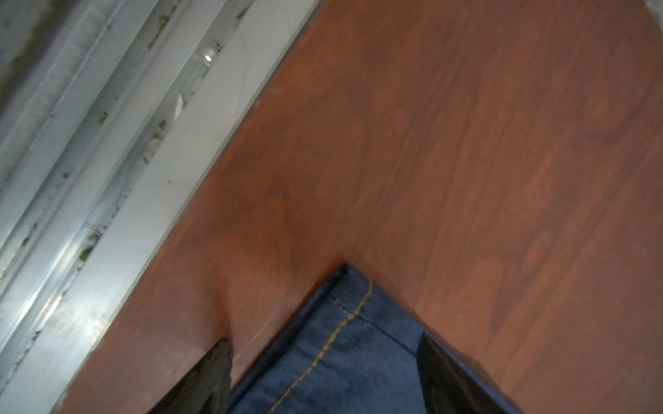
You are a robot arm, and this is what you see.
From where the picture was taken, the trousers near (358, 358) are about 11.1 centimeters away.
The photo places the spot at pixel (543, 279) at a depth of 12.8 centimeters.
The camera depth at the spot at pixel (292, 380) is 10.5 centimeters.
